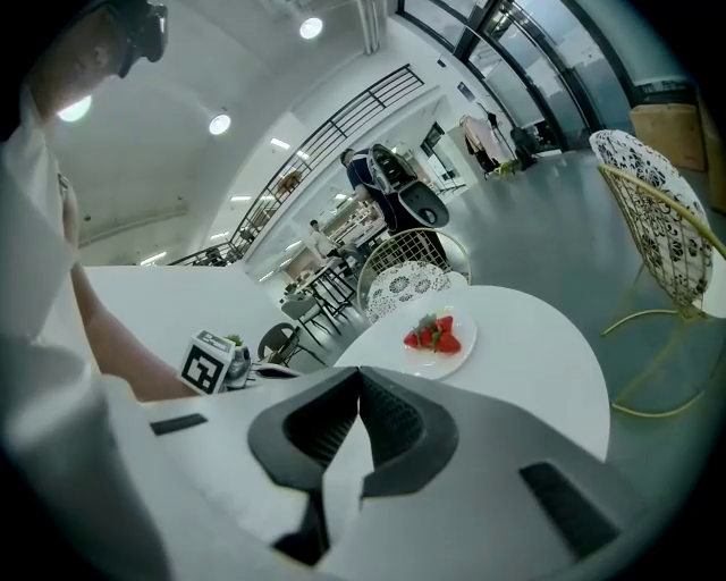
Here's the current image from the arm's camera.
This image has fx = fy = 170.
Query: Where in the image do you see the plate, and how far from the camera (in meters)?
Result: [455, 347], 0.23m
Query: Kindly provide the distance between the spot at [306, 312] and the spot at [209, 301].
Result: About 2.05m
